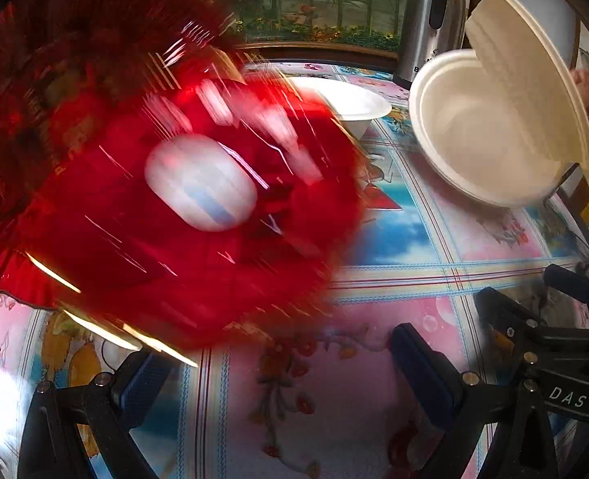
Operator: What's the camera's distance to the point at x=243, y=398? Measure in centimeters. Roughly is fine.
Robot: 9
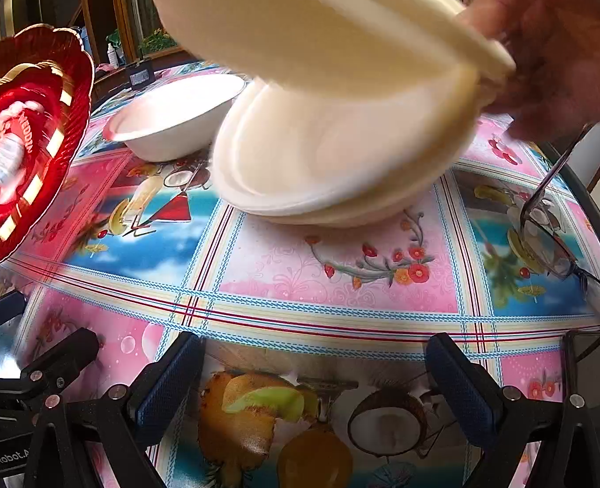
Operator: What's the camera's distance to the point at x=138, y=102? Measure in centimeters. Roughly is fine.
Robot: 24
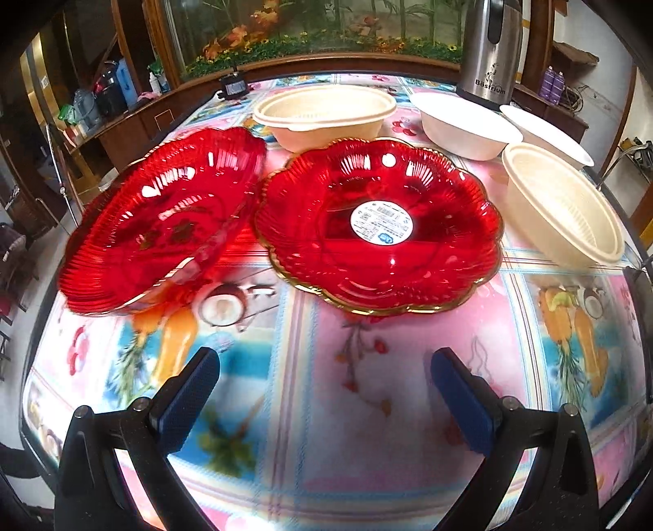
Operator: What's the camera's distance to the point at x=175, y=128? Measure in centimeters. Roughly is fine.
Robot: 36
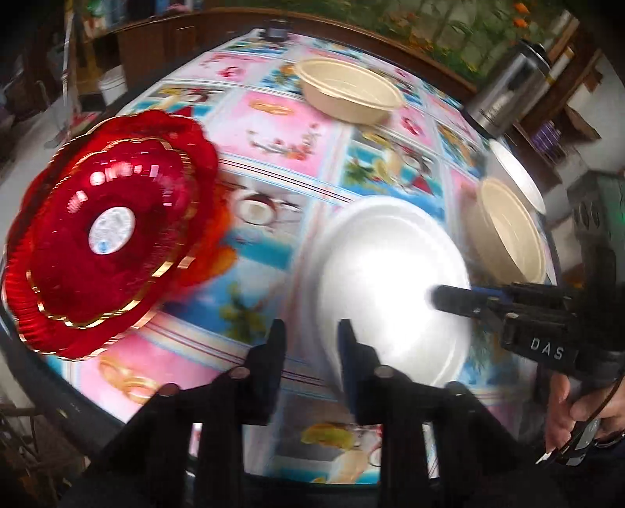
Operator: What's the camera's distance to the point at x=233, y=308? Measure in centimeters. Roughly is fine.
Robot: 15
